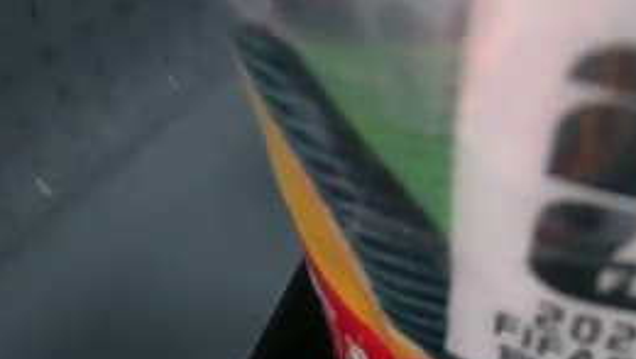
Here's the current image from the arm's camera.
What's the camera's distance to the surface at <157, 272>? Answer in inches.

~17.7 in

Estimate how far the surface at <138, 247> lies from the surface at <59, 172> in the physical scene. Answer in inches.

~2.2 in

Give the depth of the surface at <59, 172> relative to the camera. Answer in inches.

~18.0 in

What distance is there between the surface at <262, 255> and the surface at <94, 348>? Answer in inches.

~3.9 in

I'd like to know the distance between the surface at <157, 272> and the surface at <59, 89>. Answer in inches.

~4.1 in

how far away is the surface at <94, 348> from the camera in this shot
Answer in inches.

~16.4 in

